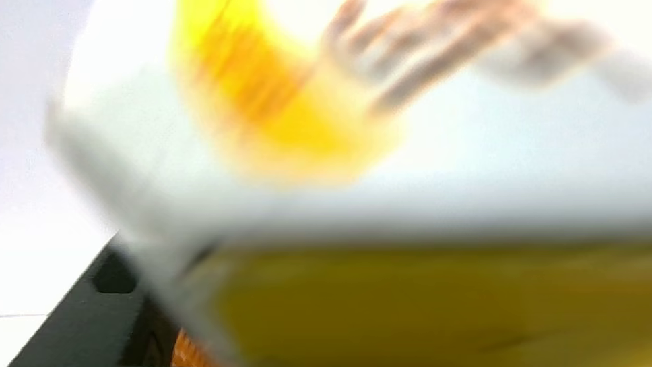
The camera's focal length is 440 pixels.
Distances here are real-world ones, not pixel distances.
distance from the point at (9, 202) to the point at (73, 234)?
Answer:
Just about 3.5 cm.
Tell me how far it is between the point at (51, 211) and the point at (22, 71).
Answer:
Somewhere around 8.0 cm.
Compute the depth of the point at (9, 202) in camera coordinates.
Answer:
It's about 22.0 cm away.
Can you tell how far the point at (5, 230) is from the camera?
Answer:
Maybe 23.1 cm.
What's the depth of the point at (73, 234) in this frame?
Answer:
Around 23.8 cm.
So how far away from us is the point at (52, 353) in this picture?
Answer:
Its depth is about 6.5 cm.
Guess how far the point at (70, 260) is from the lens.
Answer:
It's 25.2 cm away.
